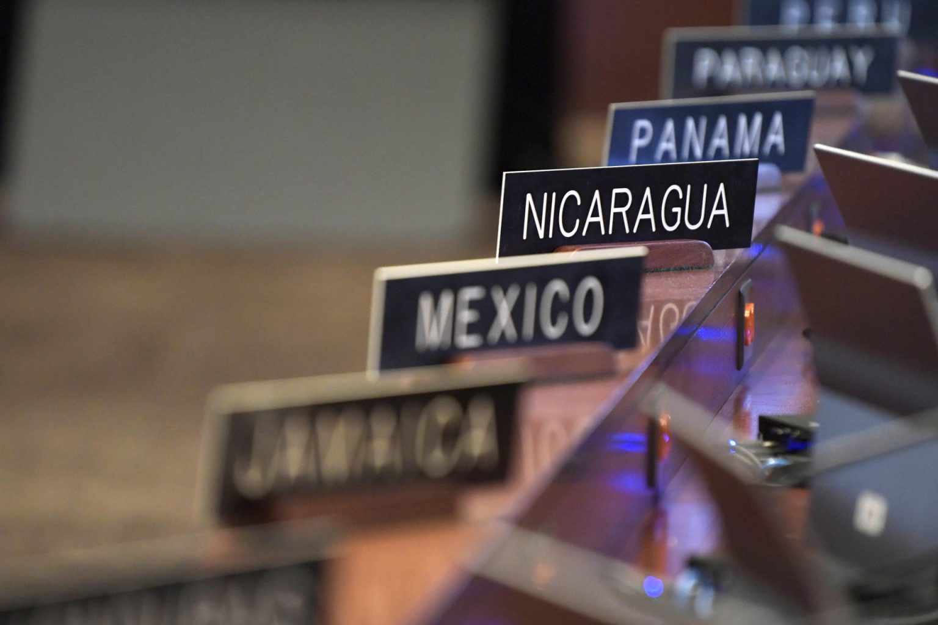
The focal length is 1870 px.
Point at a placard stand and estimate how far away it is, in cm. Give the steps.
Pixel: (551, 360)
Edge pixels: (454, 358), (614, 360)
Size in the image = sqrt((614 - 454)^2 + (360 - 358)^2) = 160 px
Actual size ≈ 17.0 cm
Depth = focal length * actual size / size in the image = 1870 * 17.0 / 160 = 198.7 cm
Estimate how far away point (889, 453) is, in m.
1.828
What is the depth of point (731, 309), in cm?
242.1
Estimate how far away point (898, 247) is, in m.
2.346
